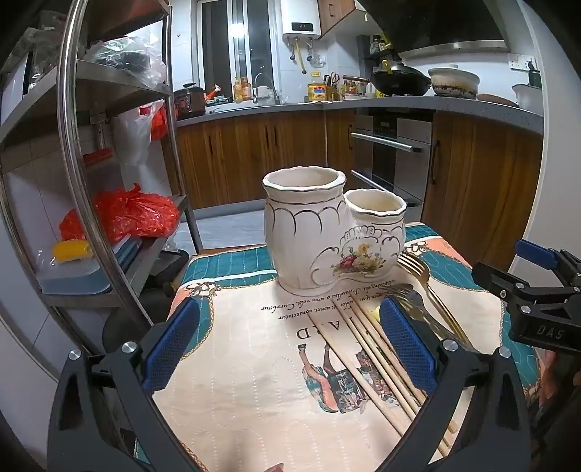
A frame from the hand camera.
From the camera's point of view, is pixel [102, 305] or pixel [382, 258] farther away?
pixel [102, 305]
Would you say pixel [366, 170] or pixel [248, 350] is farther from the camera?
pixel [366, 170]
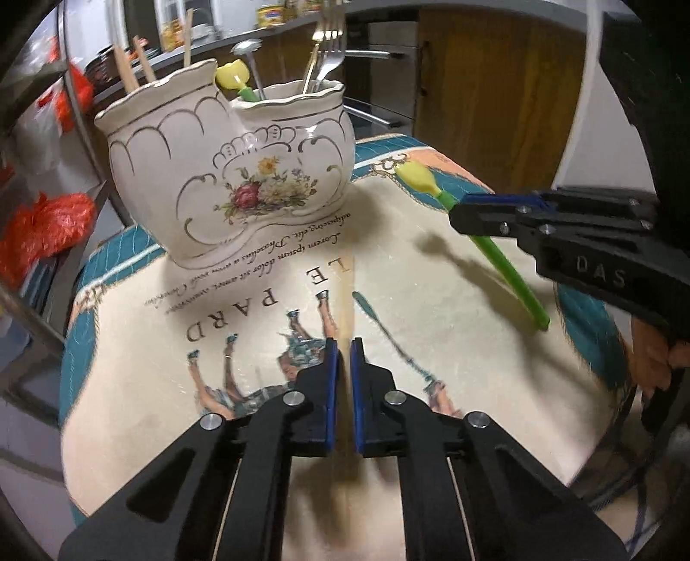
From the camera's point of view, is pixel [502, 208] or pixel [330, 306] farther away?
pixel [330, 306]
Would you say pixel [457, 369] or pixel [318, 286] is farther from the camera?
pixel [318, 286]
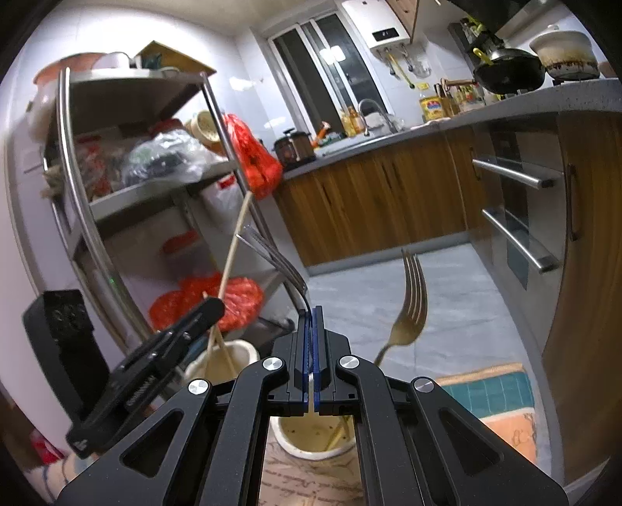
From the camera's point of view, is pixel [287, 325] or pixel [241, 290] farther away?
pixel [287, 325]
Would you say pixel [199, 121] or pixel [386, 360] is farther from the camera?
pixel [199, 121]
